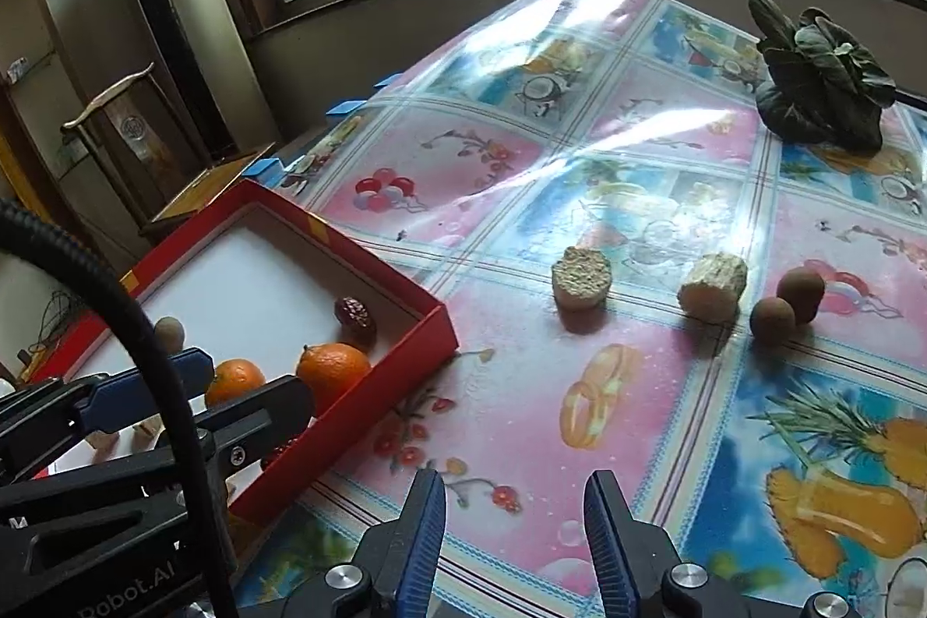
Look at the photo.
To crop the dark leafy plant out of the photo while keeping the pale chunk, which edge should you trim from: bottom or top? top
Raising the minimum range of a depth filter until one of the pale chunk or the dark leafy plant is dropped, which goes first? the pale chunk
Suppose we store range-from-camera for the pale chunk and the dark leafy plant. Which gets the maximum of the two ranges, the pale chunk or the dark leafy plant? the dark leafy plant
